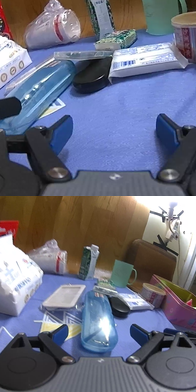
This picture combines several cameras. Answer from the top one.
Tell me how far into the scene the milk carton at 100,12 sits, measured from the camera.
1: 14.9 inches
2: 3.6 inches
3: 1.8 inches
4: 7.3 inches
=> 1
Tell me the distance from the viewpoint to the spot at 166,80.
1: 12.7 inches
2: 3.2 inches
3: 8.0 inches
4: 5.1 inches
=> 3
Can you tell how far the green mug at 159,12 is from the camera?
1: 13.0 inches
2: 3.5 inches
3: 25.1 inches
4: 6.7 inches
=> 1
